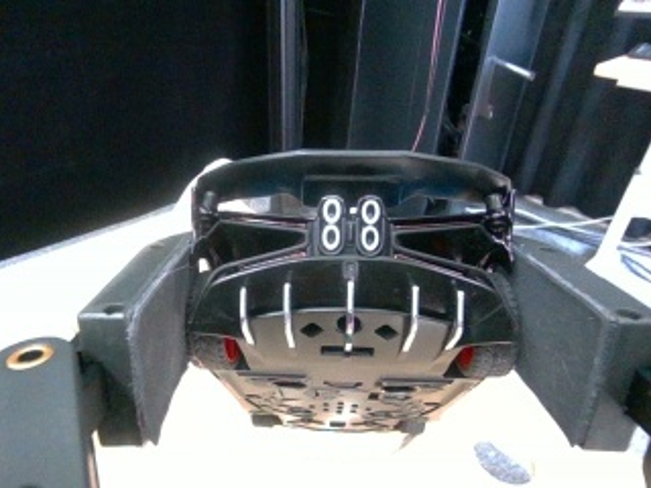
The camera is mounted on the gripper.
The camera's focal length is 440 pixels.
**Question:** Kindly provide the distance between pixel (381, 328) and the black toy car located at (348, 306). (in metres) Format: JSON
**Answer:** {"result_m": 0.009}

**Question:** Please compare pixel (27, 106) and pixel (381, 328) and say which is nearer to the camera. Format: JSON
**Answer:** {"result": "pixel (381, 328)"}

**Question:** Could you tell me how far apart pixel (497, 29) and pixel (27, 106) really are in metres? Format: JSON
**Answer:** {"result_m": 1.386}

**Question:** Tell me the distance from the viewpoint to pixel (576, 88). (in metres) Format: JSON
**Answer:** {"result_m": 1.785}

